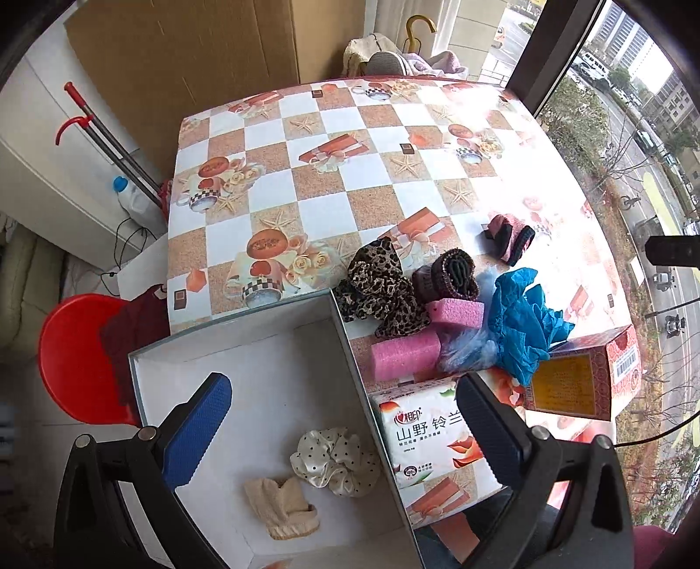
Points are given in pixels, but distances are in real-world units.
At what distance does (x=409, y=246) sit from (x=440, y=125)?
0.27m

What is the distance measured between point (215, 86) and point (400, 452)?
32.48 inches

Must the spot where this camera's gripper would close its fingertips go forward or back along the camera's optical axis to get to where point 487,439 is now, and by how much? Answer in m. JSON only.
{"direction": "back", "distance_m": 0.055}

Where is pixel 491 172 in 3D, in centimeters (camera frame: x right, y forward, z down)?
(24.8, 36.6, -21.2)

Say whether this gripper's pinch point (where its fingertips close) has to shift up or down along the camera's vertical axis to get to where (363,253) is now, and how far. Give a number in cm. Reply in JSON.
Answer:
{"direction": "up", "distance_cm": 8.4}

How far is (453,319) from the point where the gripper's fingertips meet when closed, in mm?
148

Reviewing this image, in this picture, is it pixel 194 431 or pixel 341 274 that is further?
pixel 341 274

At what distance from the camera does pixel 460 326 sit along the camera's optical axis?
0.25 metres

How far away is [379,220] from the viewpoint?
0.34m

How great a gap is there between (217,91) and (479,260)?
2.388 ft

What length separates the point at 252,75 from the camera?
45.7 centimetres

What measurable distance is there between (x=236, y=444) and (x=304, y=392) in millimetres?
106

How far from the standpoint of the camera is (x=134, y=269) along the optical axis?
68.6 centimetres

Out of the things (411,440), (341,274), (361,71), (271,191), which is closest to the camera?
(411,440)

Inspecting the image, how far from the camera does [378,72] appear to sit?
0.45 m

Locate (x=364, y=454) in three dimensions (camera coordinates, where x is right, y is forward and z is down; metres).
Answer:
(0.021, 0.239, 0.157)

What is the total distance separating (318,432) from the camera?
0.25 metres

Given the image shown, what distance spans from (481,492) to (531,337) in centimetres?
21.0

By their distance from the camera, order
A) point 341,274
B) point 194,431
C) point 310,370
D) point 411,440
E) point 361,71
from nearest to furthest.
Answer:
point 194,431
point 411,440
point 310,370
point 341,274
point 361,71

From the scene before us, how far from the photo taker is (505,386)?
223 millimetres

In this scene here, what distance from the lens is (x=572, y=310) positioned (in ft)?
1.02

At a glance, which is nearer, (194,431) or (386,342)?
(194,431)

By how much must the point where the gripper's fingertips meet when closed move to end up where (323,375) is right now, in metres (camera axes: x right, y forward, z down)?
(-0.022, 0.154, 0.049)

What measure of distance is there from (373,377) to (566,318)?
31.8 centimetres

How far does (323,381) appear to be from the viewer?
283mm

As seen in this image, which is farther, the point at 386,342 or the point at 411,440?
the point at 386,342

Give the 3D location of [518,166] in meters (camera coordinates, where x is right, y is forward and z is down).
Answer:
(0.324, 0.374, -0.245)
